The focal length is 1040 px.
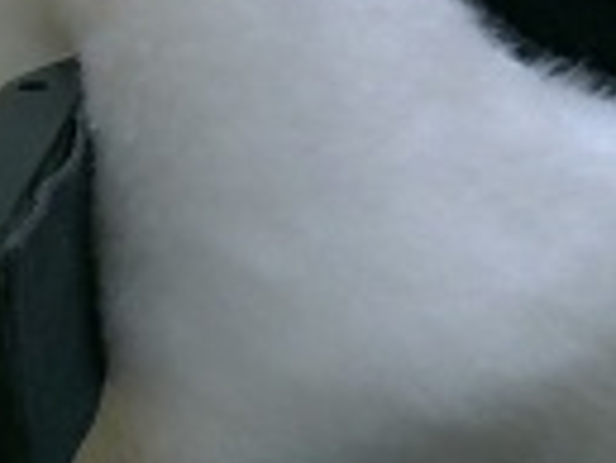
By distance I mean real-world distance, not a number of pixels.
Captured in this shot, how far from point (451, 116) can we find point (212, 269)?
0.025 meters

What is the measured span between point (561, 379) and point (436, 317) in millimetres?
13

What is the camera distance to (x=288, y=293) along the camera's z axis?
9.3 cm

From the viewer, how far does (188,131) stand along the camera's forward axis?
0.090 m

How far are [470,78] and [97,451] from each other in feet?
0.159

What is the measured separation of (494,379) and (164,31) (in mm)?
42

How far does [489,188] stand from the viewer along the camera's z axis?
9.0 cm

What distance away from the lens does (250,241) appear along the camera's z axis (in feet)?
0.306

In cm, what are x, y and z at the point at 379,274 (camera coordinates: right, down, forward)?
(0.6, 0.4, 9.0)

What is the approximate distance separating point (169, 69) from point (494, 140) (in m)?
0.029

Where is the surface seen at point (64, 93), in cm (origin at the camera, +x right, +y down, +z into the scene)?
(-2.1, -1.2, 9.1)

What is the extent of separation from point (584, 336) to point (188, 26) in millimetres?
45

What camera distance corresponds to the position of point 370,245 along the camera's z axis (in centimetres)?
9.0

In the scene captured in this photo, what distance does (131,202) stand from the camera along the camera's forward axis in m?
0.087

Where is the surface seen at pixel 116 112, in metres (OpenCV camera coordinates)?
(-0.016, -0.010, 0.087)

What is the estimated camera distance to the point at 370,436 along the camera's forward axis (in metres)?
0.094

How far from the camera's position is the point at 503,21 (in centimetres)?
9.0

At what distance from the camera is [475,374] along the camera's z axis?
0.301 ft
